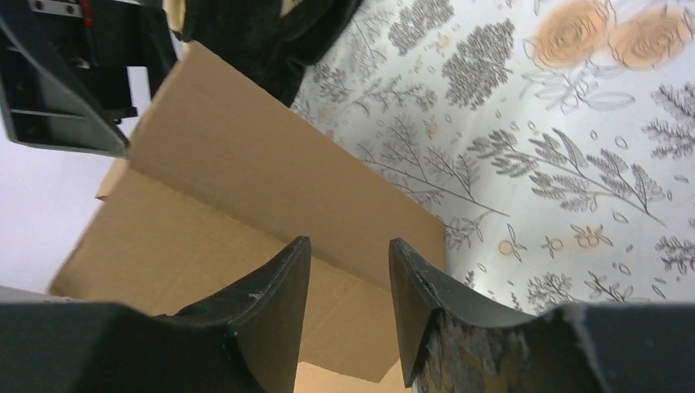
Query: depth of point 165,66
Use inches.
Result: 11.9
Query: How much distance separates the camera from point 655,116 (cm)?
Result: 16.2
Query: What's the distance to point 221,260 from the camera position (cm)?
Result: 15.4
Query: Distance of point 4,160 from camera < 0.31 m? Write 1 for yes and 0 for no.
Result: 0
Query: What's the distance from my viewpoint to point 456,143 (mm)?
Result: 248
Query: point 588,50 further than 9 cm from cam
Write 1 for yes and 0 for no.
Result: 1
